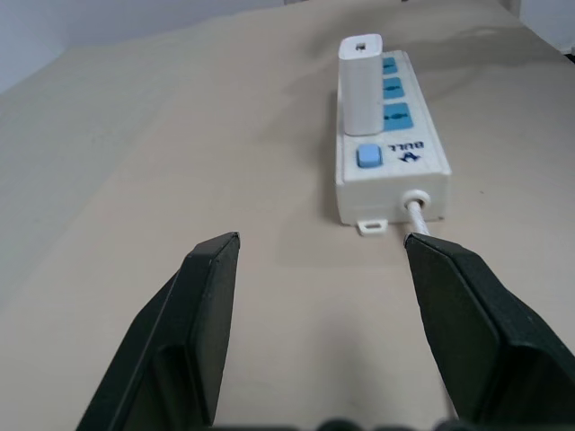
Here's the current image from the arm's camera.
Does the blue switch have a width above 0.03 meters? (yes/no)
no
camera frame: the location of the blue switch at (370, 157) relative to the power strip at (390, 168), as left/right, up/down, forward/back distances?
left 0.010 meters, up 0.006 meters and forward 0.004 meters
